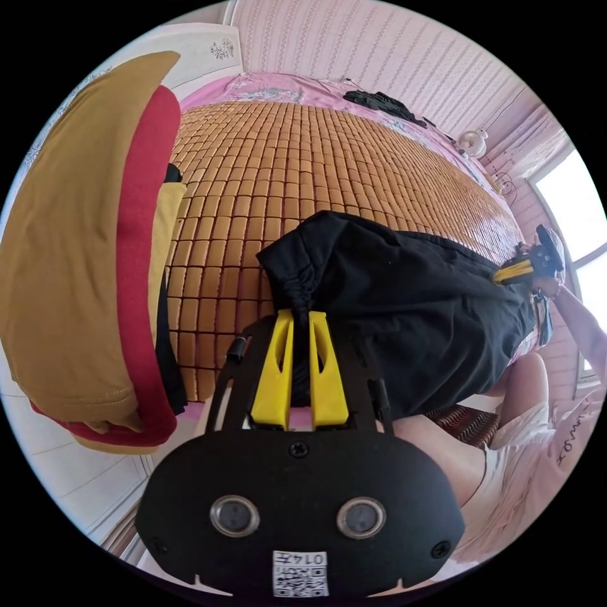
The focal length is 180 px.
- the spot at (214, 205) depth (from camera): 28 cm
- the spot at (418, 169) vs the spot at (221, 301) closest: the spot at (221, 301)
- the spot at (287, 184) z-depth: 32 cm
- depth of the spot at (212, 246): 26 cm
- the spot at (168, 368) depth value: 20 cm
